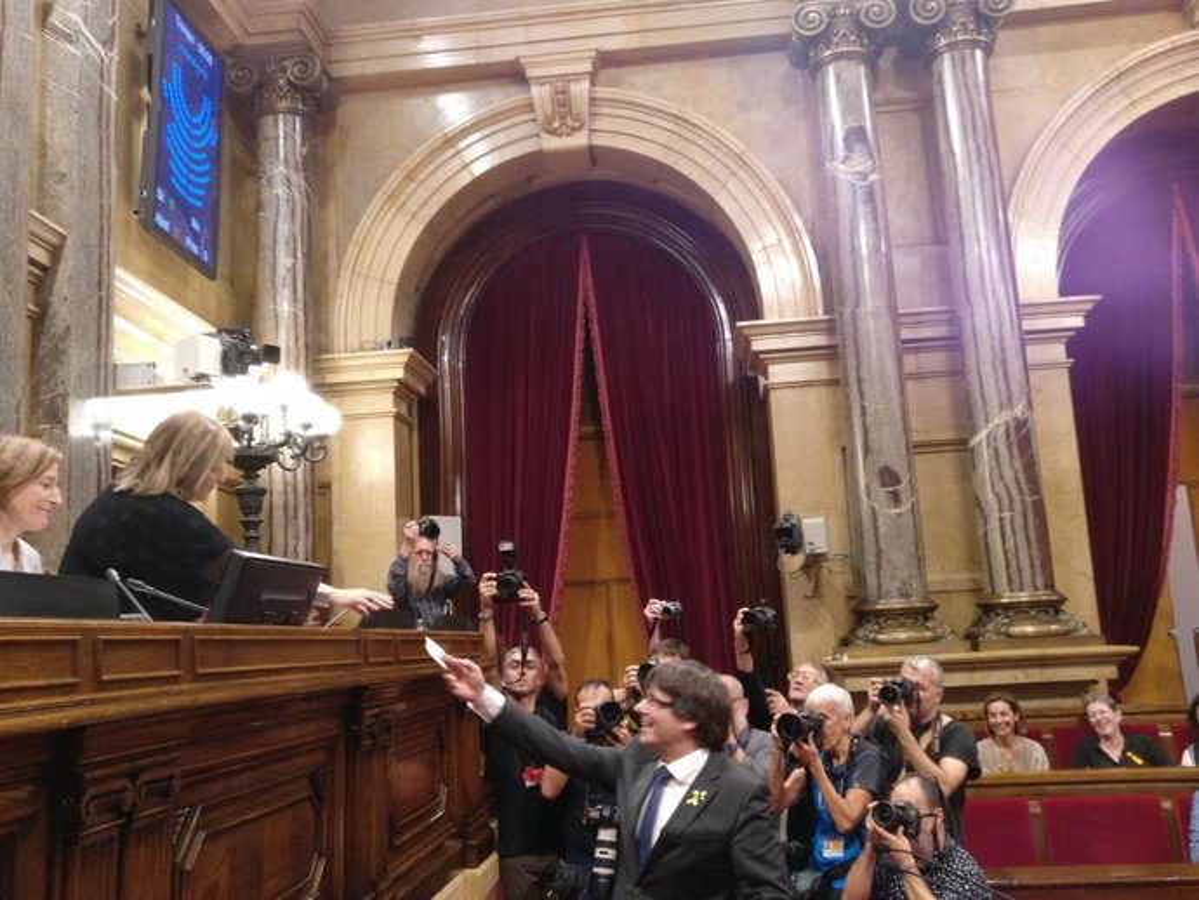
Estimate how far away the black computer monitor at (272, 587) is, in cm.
242.0
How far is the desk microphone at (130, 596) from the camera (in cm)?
209.9
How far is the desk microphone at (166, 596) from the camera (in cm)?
231.7
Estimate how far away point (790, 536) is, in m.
5.961
